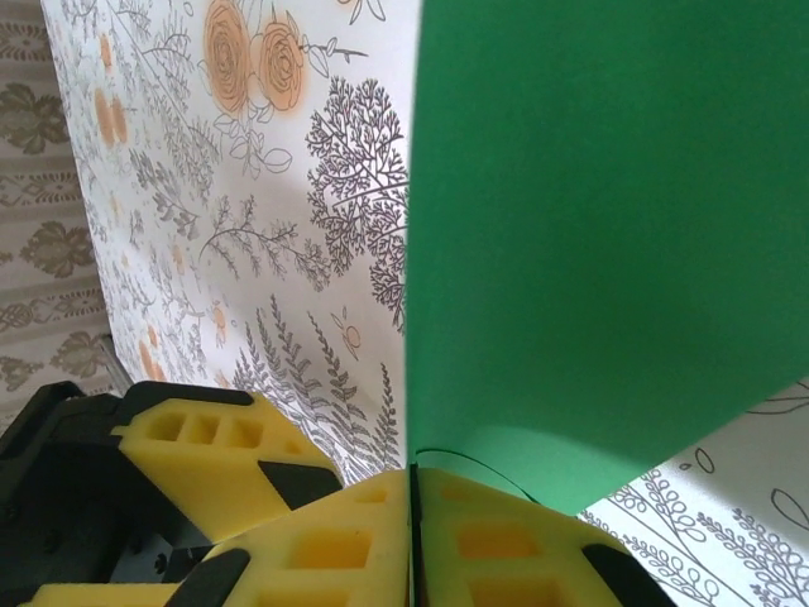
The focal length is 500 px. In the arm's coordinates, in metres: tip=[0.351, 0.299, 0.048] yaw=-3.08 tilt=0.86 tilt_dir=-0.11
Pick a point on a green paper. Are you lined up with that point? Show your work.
Green paper: pixel (608, 237)
Spot straight below the gripper: (499, 440)
Offset right in the picture ≈ 0.019 m
Offset up in the picture ≈ 0.047 m
Picture right, in the arm's axes = (cos(yaw), sin(yaw)) = (cos(-3.08), sin(-3.08)) = (-0.998, -0.062)
Picture up, in the arm's axes = (-sin(yaw), cos(yaw)) = (0.062, -0.998)
Move = offset right × picture right + offset up × picture up = 0.019 × (-0.998, -0.062) + 0.047 × (0.062, -0.998) = (-0.016, -0.048) m
New position = tip + move = (0.351, 0.299) + (-0.016, -0.048) = (0.335, 0.251) m
Length of the move = √((-0.016)² + (-0.048)²) = 0.051 m
Lined up (within 0.02 m)? 0.051 ≥ 0.02, so no
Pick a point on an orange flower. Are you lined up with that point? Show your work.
Orange flower: pixel (225, 28)
Spot straight below the gripper: (499, 440)
Offset right in the picture ≈ -0.137 m
Offset up in the picture ≈ 0.105 m
Picture right, in the arm's axes = (cos(yaw), sin(yaw)) = (cos(-3.08), sin(-3.08)) = (-0.998, -0.062)
Picture up, in the arm's axes = (-sin(yaw), cos(yaw)) = (0.062, -0.998)
Move = offset right × picture right + offset up × picture up = -0.137 × (-0.998, -0.062) + 0.105 × (0.062, -0.998) = (0.143, -0.096) m
New position = tip + move = (0.351, 0.299) + (0.143, -0.096) = (0.494, 0.203) m
Length of the move = √(0.143² + (-0.096)²) = 0.172 m
Lined up (within 0.02 m)? 0.172 ≥ 0.02, so no
